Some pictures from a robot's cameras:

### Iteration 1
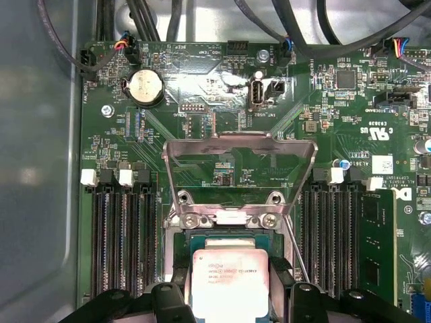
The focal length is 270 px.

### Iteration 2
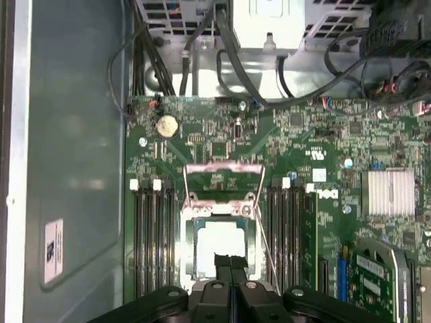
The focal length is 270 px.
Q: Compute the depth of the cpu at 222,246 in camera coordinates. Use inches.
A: Around 9.6 inches.
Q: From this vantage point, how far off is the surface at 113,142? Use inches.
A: The depth is 8.9 inches.
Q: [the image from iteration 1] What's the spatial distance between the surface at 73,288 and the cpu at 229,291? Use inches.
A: Close to 3.7 inches.
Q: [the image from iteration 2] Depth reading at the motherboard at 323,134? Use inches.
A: About 10.1 inches from the camera.
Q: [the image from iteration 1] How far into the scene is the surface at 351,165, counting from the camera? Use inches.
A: Depth: 6.4 inches.
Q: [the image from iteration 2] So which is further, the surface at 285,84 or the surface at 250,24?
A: It would be the surface at 285,84.
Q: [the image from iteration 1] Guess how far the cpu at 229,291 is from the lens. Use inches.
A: About 5.9 inches from the camera.
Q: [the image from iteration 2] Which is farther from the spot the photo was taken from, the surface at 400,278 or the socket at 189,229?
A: The socket at 189,229 is the farther one.
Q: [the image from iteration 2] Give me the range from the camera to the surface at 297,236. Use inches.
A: Looks like 9.9 inches.
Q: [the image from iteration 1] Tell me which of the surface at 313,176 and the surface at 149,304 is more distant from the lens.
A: My answer is the surface at 313,176.
